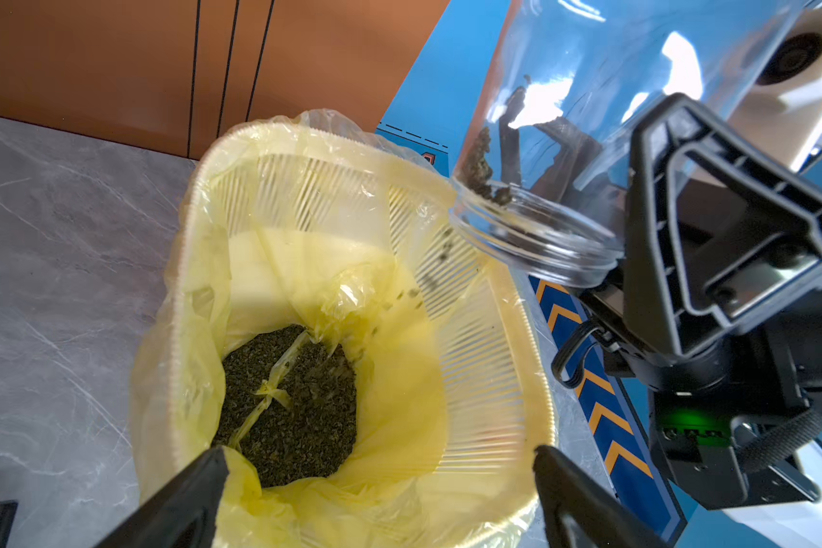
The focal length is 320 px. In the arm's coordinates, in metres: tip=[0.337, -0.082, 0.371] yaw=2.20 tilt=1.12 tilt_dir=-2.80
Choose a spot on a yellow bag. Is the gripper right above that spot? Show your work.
Yellow bag: at (381, 308)
Spot straight below the gripper: (221, 493)
Gap right in the picture ≈ 0.120 m
Gap up in the picture ≈ 0.180 m
Picture right, in the arm's axes = (cos(yaw), sin(yaw)) = (cos(2.20), sin(2.20)) = (-0.589, 0.808)
Picture up, in the arm's axes = (-sin(yaw), cos(yaw)) = (-0.808, -0.589)
Move = gap right × picture right + gap up × picture up = 0.120 × (-0.589, 0.808) + 0.180 × (-0.808, -0.589) = (-0.216, -0.009) m
Goal = tip + move = (0.337, -0.082) + (-0.216, -0.009) = (0.121, -0.091) m
Length of the move = √((-0.216)² + (-0.009)²) = 0.216 m
Lined up (within 0.02 m)? 0.216 ≥ 0.02, so no
